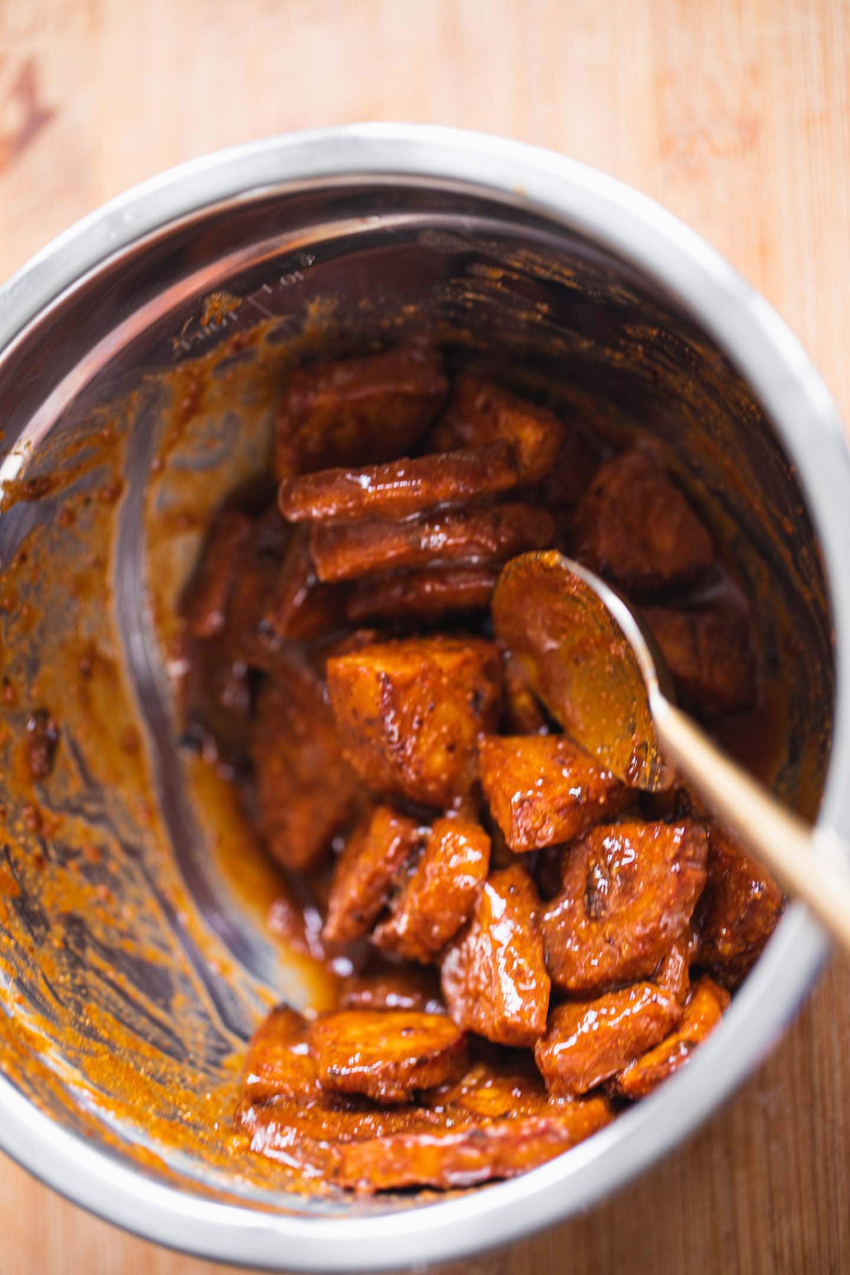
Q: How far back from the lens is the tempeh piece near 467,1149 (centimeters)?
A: ~29.3 cm
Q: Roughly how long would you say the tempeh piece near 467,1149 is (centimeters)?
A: ~6.0 cm
